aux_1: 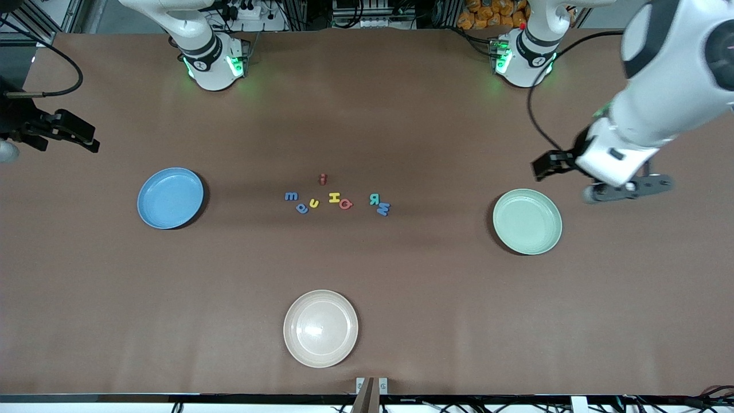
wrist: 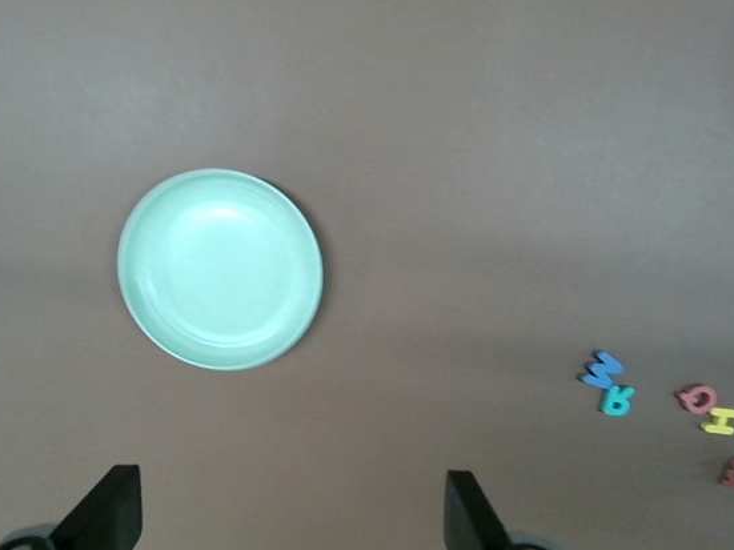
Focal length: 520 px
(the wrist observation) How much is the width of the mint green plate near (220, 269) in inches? 7.9 inches
